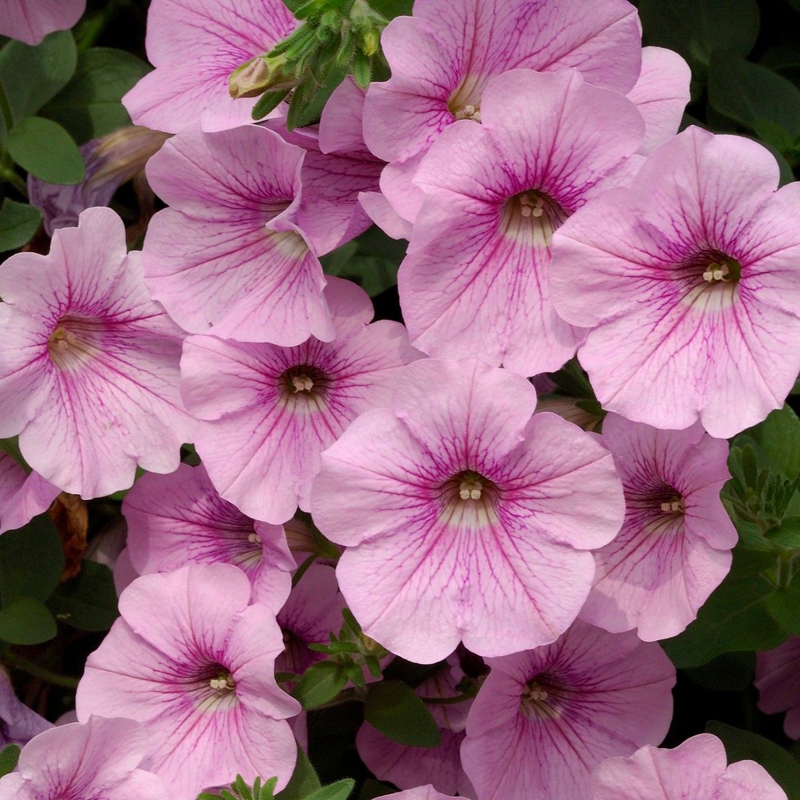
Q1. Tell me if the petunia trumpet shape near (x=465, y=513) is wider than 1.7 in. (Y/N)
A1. Y

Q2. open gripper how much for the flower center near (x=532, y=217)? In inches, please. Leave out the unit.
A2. 0.5

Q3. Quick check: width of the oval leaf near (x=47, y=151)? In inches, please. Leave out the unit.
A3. 0.5

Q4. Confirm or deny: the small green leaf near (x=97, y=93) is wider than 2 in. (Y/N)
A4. N

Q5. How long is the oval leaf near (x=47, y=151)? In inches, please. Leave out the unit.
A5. 0.8

